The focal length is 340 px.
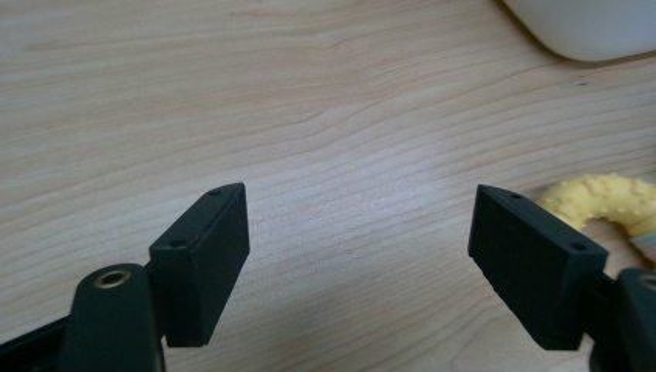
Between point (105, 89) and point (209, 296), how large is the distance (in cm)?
16.5

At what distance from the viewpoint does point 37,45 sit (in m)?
0.196

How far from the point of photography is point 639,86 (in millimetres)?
198

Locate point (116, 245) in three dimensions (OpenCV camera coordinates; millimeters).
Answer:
(-91, 25, 143)

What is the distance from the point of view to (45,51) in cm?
19.4

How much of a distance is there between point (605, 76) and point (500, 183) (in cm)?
11.2

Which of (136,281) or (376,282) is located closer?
(136,281)

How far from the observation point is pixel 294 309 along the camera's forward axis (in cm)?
13.4

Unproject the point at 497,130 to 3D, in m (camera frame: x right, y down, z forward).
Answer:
(0.091, -0.030, 0.179)

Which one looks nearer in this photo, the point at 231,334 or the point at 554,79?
the point at 231,334

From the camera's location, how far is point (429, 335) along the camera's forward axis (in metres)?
0.131

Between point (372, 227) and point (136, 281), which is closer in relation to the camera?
point (136, 281)

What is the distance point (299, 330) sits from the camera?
0.428 ft

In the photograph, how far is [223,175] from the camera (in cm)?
16.0

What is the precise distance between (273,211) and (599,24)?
19.4 cm

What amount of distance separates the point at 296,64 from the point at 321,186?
0.269 ft

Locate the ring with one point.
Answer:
(601, 203)

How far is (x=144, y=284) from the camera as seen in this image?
0.063 meters
